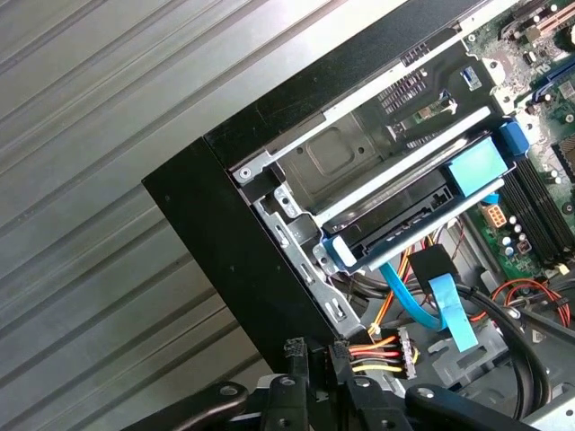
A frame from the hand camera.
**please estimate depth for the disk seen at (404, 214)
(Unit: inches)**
Around 7.4 inches

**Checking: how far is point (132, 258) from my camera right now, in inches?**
Around 13.4 inches

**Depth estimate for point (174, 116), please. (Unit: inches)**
Around 13.0 inches

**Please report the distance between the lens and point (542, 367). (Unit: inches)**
Around 9.3 inches

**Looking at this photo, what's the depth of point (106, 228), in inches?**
Around 13.3 inches

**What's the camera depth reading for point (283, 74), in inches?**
Around 13.0 inches

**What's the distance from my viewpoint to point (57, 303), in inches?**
Around 13.4 inches

